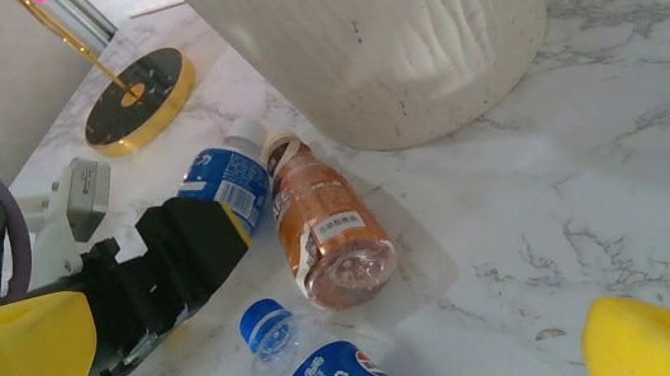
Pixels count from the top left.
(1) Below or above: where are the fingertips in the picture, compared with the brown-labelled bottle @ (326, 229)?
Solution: below
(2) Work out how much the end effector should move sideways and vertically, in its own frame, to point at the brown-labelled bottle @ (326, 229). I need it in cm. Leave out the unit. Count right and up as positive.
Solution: -0.8, -9.7
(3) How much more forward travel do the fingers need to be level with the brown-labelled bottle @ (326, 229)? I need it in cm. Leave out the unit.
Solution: 16.2
